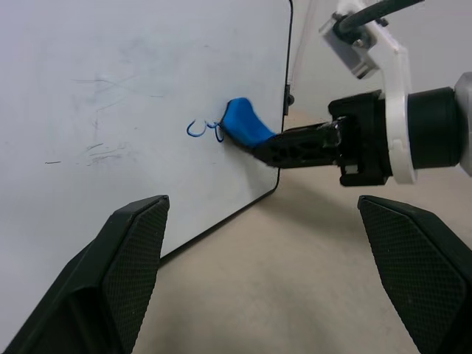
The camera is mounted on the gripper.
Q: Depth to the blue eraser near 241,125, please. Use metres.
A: About 0.218 metres
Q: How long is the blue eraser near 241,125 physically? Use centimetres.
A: About 4.0 centimetres
